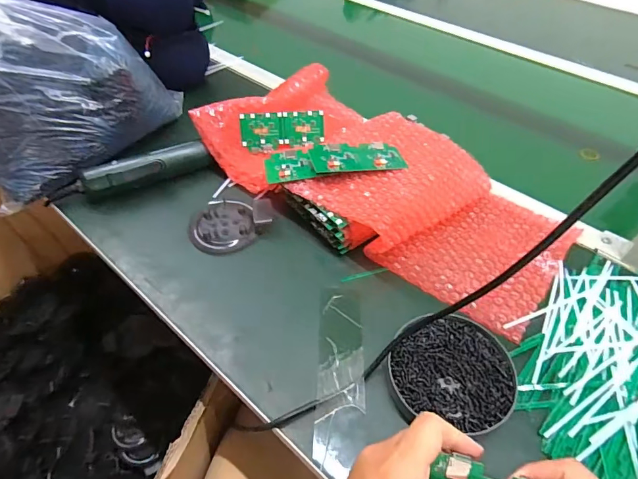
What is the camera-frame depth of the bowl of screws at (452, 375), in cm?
38.6
